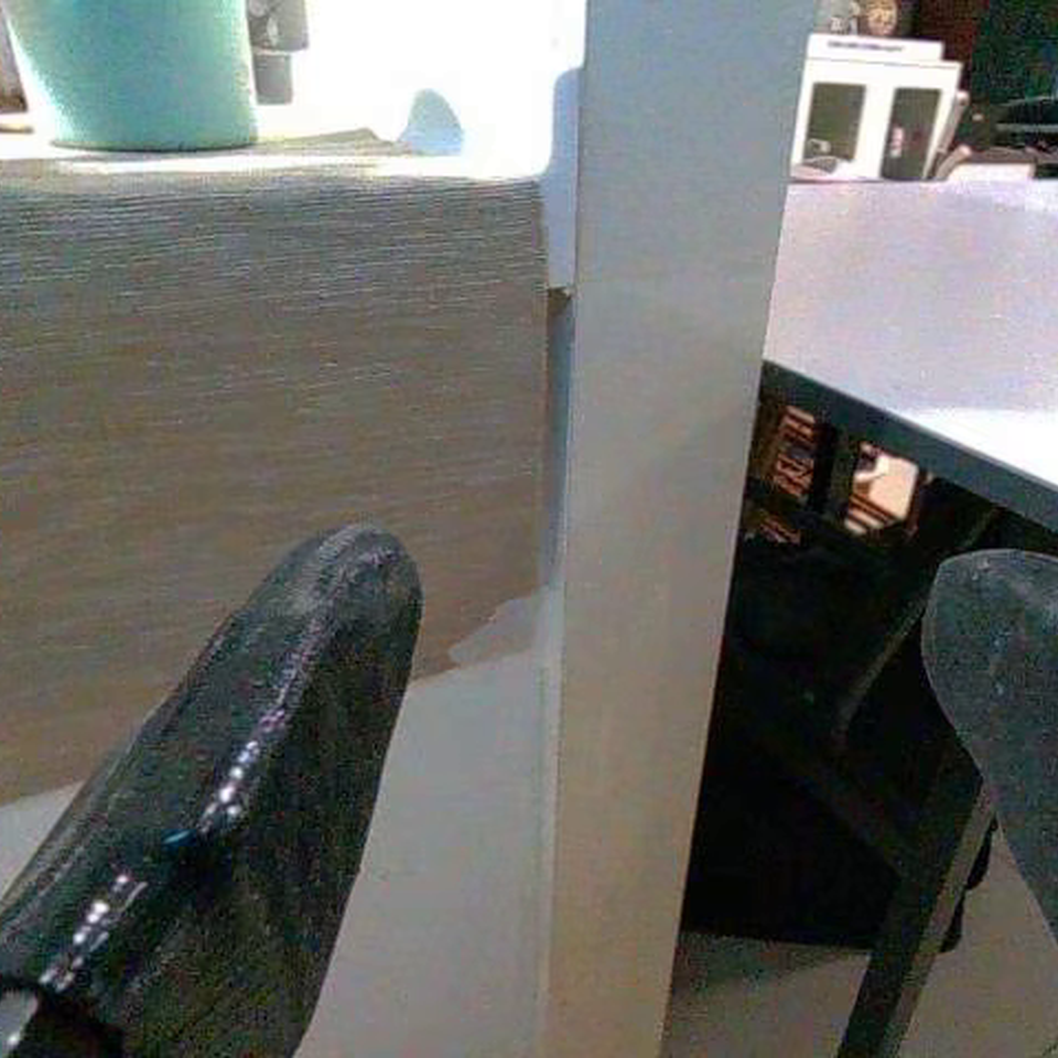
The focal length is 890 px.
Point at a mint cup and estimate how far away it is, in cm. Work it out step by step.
Location: (124, 76)
Edge pixels: (23, 74), (252, 74)
Span in the image = 252 - 23 = 229 px
Physical span ≈ 7.7 cm
Depth = focal length * physical span / span in the image = 890 * 7.7 / 229 = 29.9 cm
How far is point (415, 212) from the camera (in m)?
0.27
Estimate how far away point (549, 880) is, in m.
0.46
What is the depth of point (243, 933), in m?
0.06
